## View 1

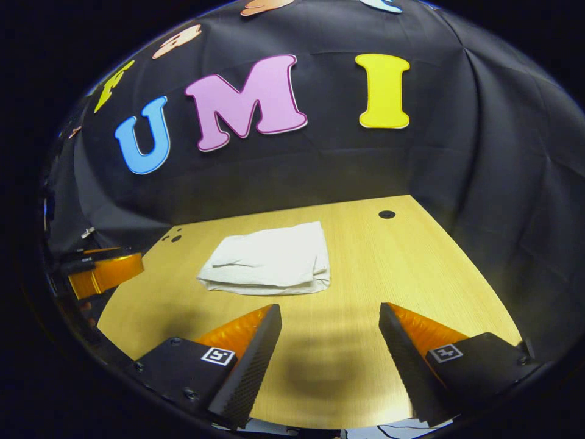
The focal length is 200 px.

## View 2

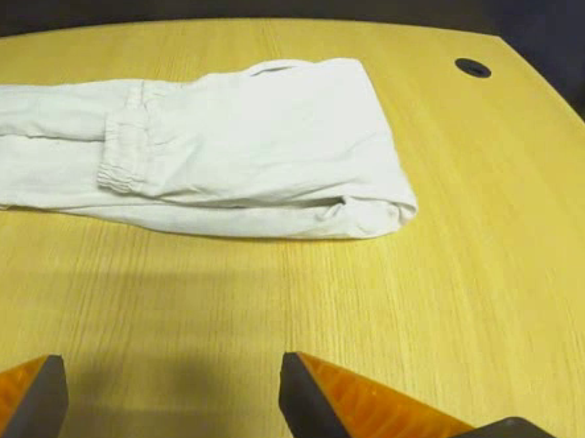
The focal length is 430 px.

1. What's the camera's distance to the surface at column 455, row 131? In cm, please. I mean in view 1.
41.4
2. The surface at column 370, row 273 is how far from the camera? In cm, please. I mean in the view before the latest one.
37.7
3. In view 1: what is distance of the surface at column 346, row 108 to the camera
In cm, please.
46.4
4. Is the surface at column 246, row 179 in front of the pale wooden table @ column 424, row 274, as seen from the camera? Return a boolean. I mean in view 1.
False
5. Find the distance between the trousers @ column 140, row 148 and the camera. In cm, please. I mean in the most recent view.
35.1
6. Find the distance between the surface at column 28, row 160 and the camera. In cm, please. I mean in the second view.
35.2
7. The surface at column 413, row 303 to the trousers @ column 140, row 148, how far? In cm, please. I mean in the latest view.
27.3
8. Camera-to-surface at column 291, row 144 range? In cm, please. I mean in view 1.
56.6
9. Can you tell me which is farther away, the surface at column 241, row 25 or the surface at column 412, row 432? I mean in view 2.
surface at column 241, row 25
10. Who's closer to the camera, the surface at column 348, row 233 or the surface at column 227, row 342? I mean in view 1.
surface at column 227, row 342
